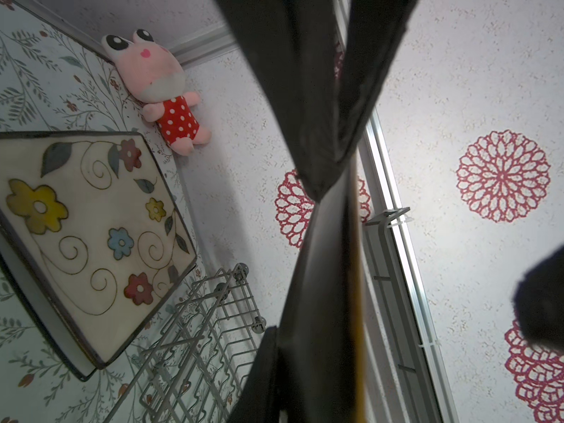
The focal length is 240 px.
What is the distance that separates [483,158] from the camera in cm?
44.7

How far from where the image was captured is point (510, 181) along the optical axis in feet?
1.443

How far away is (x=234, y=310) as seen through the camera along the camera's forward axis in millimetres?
530

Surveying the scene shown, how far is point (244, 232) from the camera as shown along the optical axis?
1.807 feet

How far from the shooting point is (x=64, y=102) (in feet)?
1.039

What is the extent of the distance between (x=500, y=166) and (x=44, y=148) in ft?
2.271

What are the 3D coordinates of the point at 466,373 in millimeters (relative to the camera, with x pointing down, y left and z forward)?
(320, -390, 483)

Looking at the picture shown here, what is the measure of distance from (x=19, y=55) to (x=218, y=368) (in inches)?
20.20

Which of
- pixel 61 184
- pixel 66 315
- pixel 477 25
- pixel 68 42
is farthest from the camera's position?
pixel 477 25

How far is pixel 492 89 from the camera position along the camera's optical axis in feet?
1.427

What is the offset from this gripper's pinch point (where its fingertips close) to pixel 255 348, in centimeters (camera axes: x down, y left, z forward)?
(23.4, 6.1, 43.9)

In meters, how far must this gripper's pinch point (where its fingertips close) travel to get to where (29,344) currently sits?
0.272

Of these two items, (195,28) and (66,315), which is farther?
(195,28)

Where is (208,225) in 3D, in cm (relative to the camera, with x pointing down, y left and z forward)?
(3.0, 16.9, 56.2)

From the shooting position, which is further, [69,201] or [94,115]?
[94,115]

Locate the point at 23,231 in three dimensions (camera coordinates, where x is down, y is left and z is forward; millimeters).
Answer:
(15, 207, 205)

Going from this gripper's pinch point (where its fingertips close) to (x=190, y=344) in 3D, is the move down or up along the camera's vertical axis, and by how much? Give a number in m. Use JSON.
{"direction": "down", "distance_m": 0.162}

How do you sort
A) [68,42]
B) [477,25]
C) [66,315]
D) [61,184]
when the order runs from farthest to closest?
[477,25], [68,42], [61,184], [66,315]

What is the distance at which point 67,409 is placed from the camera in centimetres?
24.2

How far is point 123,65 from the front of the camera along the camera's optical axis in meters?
0.402

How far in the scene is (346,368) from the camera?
0.237ft

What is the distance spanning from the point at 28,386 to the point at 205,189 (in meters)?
0.387

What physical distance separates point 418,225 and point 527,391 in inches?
15.17

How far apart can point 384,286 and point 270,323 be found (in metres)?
0.282

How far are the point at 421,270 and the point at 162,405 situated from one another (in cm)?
49.0

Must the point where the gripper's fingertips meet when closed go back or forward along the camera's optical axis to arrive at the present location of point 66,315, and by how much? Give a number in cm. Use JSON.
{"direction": "forward", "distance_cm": 12.3}

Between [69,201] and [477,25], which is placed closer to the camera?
[69,201]
